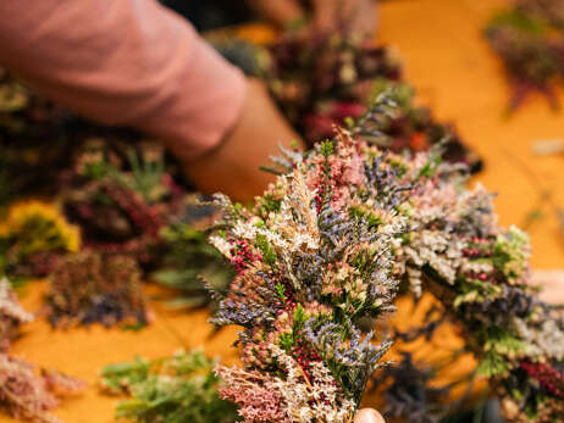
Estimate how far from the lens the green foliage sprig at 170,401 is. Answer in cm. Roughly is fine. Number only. 65
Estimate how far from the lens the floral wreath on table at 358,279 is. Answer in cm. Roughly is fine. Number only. 51
